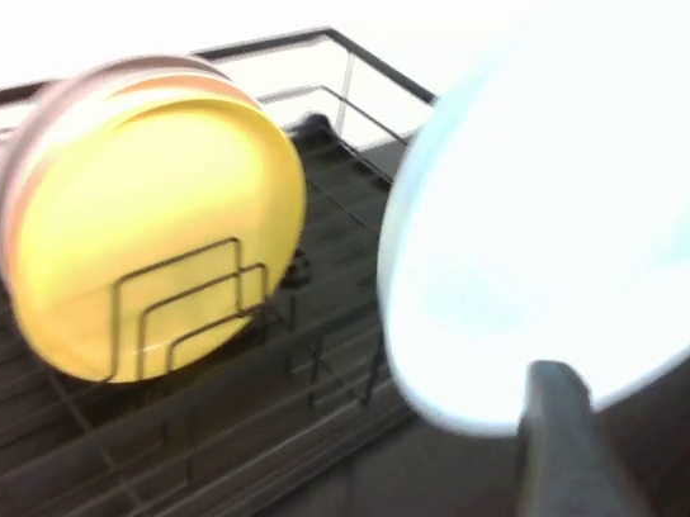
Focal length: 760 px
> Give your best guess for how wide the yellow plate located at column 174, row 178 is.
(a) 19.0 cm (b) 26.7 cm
(a) 19.0 cm
